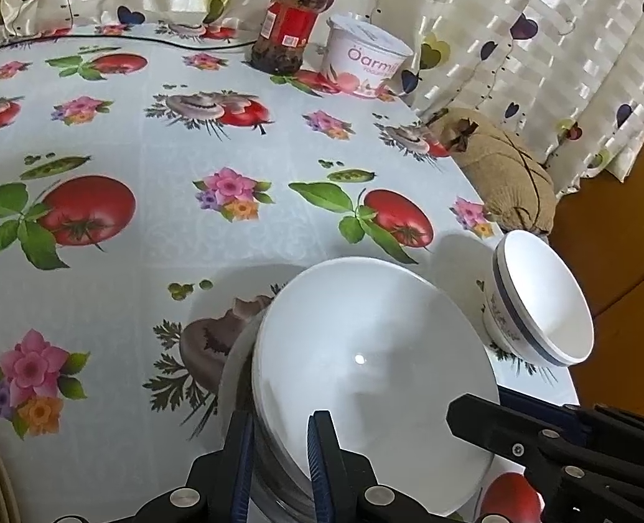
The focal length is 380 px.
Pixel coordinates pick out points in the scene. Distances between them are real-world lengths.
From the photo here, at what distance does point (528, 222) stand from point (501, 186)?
87 mm

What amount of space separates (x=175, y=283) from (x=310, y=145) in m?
0.198

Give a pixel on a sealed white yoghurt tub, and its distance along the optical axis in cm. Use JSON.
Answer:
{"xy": [367, 59], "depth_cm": 42.6}

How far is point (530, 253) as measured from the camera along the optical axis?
0.937 feet

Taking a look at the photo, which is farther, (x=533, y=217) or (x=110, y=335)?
(x=533, y=217)

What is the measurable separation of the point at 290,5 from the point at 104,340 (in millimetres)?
392

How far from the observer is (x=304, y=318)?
0.155 meters

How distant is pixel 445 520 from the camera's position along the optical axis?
6.8cm

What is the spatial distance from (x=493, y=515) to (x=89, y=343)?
0.187m

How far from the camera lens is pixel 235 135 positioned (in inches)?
12.50

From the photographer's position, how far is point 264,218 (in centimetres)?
26.4

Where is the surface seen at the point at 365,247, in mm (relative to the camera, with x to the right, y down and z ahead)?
(32, -11, 283)

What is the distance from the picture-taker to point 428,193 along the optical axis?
37.4 cm

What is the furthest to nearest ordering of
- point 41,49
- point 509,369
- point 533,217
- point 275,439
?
point 533,217 > point 41,49 > point 509,369 > point 275,439

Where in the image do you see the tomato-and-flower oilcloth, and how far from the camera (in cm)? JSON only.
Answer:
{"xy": [129, 171], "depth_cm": 24.8}

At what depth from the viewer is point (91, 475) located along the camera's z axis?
0.418 feet

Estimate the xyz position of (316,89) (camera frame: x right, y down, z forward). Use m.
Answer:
(-0.002, -0.215, 0.444)

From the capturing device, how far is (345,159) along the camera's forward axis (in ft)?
1.156

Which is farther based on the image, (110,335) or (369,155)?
(369,155)
